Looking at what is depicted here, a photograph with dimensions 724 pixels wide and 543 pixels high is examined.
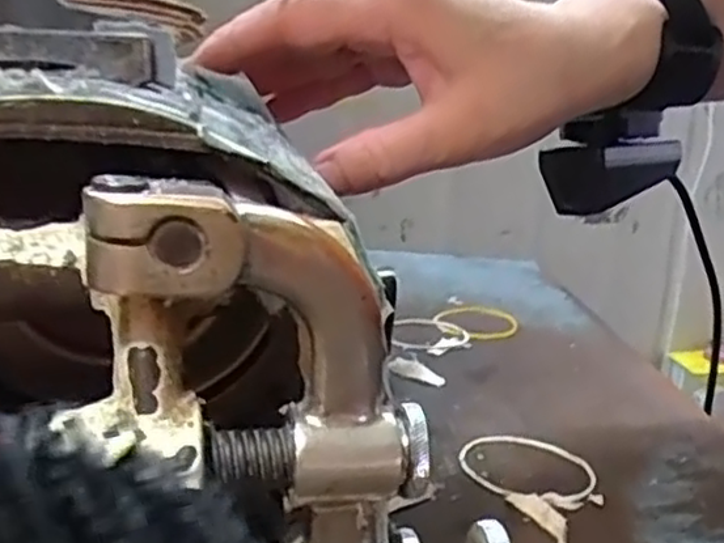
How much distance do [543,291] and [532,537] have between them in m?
0.32

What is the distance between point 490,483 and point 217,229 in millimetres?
194

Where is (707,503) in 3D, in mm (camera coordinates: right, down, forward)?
(135, 90, 306)

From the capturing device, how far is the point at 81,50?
8.81 inches

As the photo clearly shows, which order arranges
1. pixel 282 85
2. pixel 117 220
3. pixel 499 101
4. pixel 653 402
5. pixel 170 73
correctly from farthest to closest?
pixel 653 402
pixel 282 85
pixel 499 101
pixel 170 73
pixel 117 220

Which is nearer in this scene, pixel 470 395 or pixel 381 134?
pixel 381 134

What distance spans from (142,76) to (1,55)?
0.03 meters

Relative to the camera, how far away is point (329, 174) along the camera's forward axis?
0.967 ft

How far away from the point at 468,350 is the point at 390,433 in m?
0.28

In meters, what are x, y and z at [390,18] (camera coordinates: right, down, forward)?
(0.011, -0.084, 0.284)

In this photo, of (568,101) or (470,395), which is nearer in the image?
(568,101)

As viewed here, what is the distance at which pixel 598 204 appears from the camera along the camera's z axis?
34.7cm

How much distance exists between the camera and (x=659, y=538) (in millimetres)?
284

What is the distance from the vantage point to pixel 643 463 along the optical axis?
1.113ft

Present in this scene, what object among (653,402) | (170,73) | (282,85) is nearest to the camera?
(170,73)

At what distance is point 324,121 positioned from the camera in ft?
1.19

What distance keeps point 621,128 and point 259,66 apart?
147 millimetres

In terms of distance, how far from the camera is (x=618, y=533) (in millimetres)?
289

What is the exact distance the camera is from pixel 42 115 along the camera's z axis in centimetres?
17.7

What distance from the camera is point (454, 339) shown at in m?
0.47

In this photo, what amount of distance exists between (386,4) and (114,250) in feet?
0.52

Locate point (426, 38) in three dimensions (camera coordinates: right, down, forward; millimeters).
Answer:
(22, -78, 285)

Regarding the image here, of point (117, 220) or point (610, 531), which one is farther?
point (610, 531)
